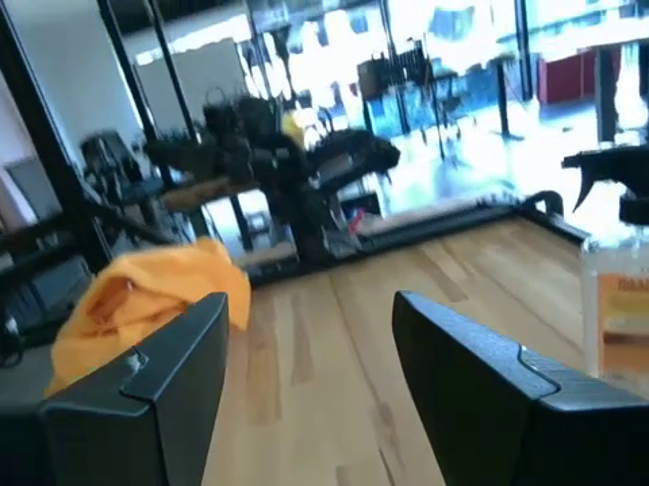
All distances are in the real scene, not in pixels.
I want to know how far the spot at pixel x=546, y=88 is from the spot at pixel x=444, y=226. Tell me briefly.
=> Somewhere around 4293mm.
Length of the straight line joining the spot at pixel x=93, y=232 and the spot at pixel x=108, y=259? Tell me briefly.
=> Roughly 53mm in a straight line.
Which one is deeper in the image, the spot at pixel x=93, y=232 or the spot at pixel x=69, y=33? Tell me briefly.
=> The more distant is the spot at pixel x=69, y=33.
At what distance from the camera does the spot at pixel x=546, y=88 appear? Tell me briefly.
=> Maybe 4397mm.
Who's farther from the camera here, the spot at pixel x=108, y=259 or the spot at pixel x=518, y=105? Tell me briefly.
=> Farther: the spot at pixel x=518, y=105
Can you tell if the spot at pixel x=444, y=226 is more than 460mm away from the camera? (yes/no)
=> yes
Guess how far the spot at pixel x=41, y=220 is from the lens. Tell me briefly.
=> About 854mm from the camera.
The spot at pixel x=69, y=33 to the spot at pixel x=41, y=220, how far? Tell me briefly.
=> Roughly 3353mm.
